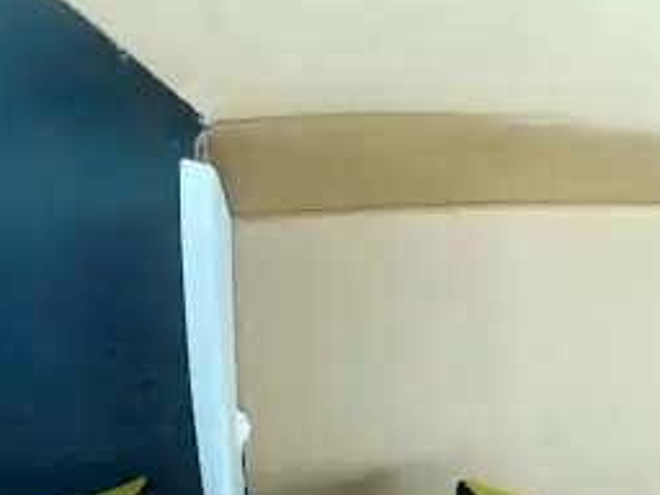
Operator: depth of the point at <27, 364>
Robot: about 119mm
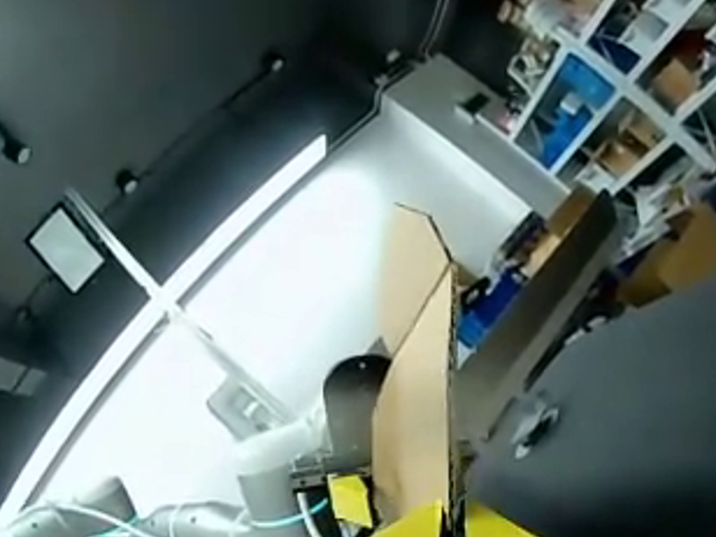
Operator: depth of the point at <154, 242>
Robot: about 3513mm
